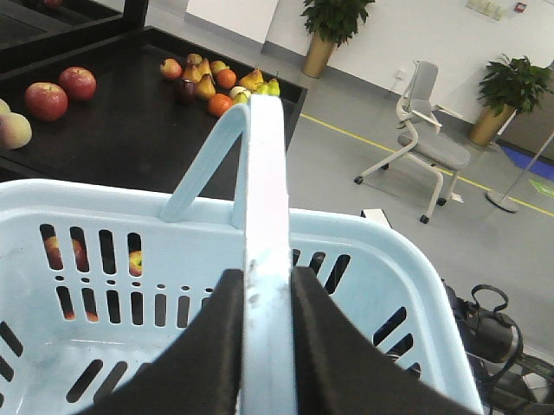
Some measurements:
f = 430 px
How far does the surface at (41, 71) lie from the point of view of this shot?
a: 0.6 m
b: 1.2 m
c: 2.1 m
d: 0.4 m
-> b
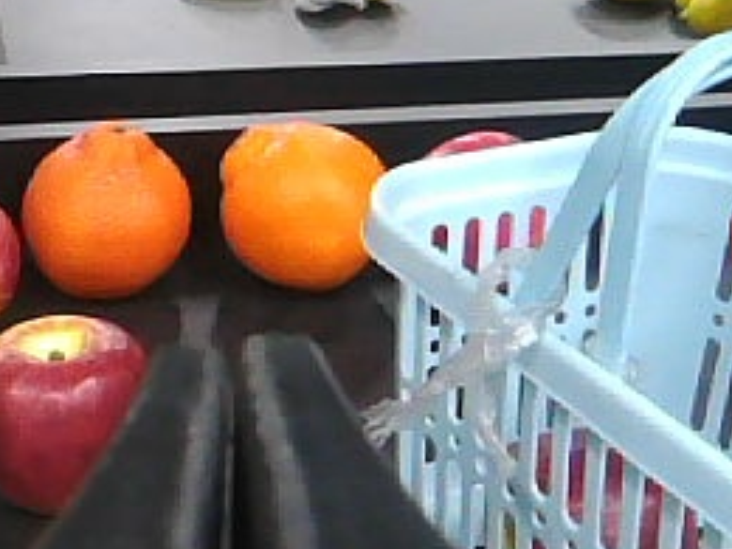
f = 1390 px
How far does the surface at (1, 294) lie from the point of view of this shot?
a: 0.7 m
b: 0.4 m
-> a
